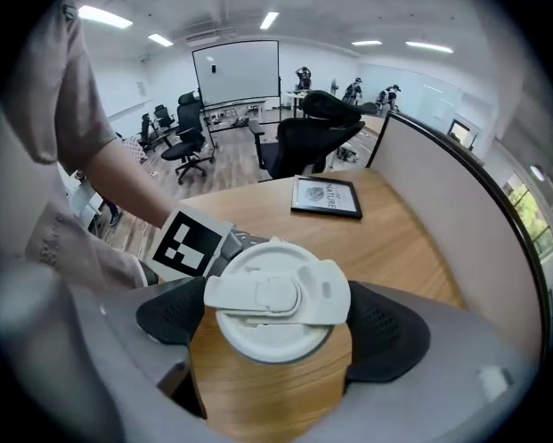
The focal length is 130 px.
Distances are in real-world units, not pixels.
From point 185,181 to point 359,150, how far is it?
10.175 feet

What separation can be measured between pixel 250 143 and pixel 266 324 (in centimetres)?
274.6

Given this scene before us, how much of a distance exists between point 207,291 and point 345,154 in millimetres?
2449

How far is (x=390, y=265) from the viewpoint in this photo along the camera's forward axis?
264mm

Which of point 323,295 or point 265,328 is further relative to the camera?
point 323,295

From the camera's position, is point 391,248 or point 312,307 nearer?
point 312,307

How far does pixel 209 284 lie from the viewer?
0.324 ft

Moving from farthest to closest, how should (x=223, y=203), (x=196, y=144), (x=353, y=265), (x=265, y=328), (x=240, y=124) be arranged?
(x=240, y=124)
(x=196, y=144)
(x=223, y=203)
(x=353, y=265)
(x=265, y=328)

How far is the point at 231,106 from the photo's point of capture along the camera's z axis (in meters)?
1.727

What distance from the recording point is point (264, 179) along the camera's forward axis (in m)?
1.622

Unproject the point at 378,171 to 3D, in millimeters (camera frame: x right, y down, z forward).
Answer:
(446, -213, 480)

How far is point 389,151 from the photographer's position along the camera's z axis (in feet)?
1.305

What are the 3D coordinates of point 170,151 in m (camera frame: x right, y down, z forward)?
(-1.424, -0.936, 1.383)

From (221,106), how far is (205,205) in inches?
89.59

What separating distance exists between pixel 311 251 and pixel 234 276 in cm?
23.9

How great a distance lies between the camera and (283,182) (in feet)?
1.454

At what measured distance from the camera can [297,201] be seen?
37.4cm

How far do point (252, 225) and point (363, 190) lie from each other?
392mm

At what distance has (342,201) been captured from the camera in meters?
0.371

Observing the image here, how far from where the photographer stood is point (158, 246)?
9.7cm

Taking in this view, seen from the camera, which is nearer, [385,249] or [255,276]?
[255,276]

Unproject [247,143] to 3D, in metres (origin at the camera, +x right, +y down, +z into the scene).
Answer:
(-0.569, -1.523, 2.342)

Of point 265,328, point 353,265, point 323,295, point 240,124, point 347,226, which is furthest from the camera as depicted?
point 240,124
